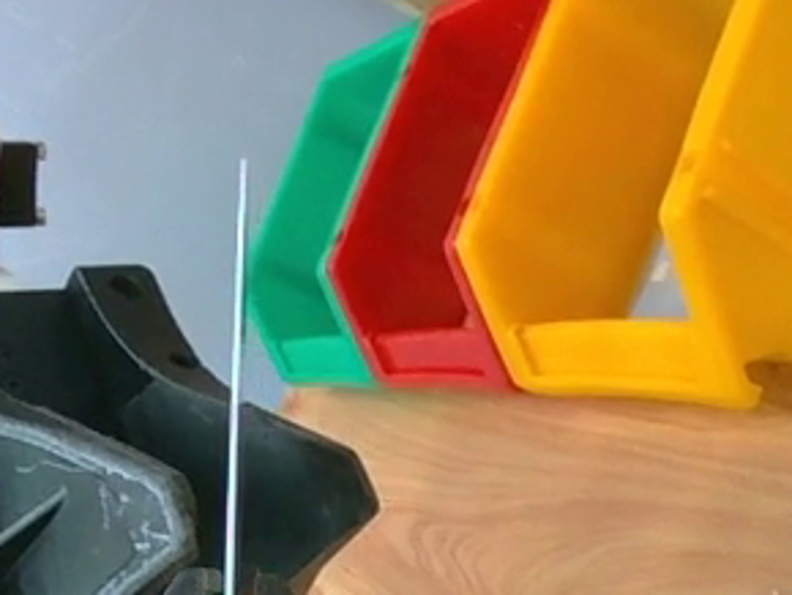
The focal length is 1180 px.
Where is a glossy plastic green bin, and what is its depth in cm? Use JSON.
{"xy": [290, 296], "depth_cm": 67.3}
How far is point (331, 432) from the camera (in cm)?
67.7
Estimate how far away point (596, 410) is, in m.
0.47
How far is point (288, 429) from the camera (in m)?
0.22
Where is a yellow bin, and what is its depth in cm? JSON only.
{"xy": [746, 4], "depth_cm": 35.0}
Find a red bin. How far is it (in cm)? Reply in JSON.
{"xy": [394, 271], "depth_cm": 57.0}
